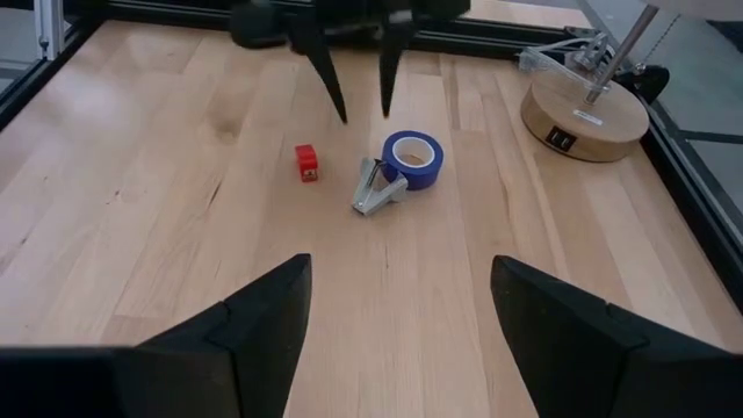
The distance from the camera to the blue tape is 36.2 cm.
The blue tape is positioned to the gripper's right.
